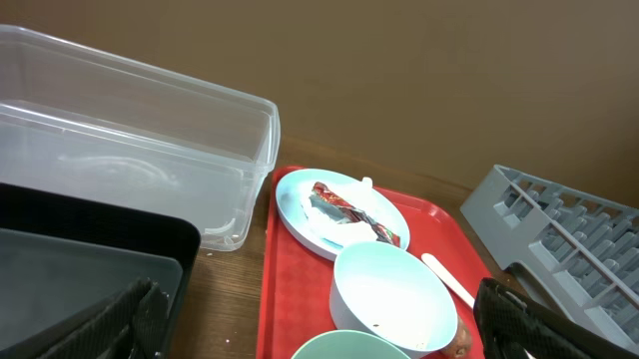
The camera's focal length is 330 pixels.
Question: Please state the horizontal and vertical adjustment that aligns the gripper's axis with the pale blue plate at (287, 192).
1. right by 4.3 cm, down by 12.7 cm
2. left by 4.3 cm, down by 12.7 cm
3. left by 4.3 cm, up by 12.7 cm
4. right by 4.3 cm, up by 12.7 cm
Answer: 2

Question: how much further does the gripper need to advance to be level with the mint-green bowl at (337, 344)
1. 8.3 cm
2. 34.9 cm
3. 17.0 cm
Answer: 1

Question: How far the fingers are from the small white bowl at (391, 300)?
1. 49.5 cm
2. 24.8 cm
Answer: 2

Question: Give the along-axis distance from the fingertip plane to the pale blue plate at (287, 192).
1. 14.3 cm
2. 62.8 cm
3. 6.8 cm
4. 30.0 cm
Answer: 4

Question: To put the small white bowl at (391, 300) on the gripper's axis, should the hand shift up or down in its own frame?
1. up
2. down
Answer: 2

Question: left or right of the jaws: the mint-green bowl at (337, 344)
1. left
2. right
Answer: 2

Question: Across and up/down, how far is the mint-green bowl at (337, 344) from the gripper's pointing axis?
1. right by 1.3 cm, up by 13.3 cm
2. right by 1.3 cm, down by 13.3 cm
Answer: 2

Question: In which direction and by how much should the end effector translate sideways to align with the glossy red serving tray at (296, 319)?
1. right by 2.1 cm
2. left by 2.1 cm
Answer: 2

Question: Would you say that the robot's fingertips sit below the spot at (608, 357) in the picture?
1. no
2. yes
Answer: 1

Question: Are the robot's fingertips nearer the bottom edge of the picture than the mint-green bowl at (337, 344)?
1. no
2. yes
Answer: 1

